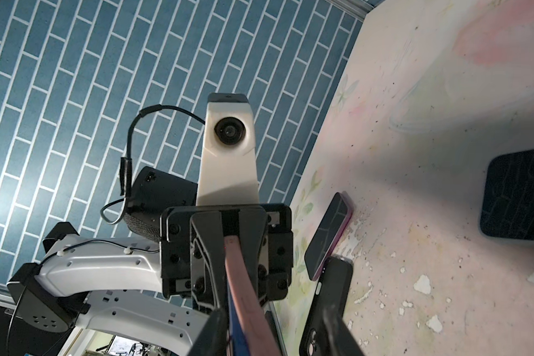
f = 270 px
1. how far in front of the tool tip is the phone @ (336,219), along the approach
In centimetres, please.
approximately 32.1 centimetres
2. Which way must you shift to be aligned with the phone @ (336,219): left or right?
right
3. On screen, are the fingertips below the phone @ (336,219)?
yes
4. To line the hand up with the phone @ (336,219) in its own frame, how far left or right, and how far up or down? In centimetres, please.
right 12.2 centimetres, then down 20.6 centimetres
